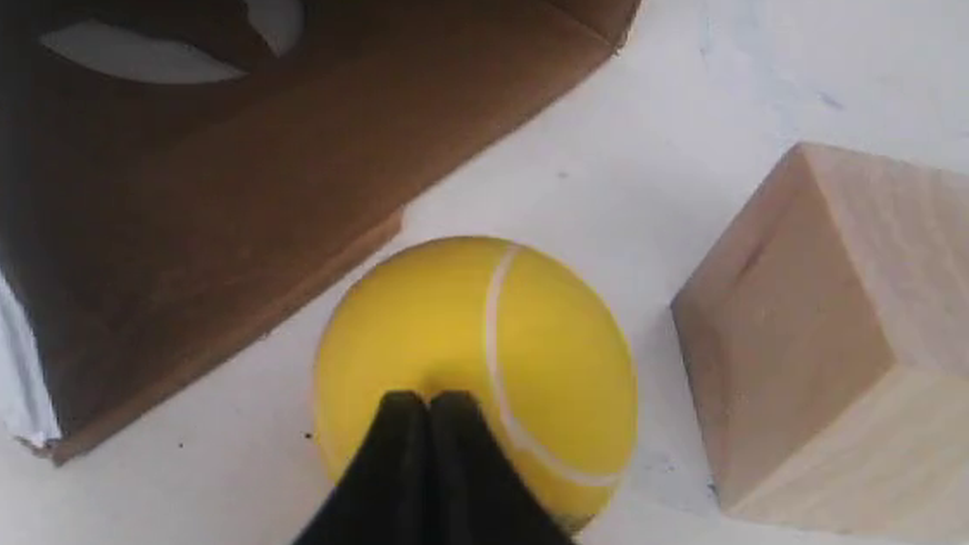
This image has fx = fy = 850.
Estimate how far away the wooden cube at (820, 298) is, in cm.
18.5
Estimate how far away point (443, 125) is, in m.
0.258
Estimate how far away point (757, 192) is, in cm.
19.9
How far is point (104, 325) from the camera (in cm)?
18.0
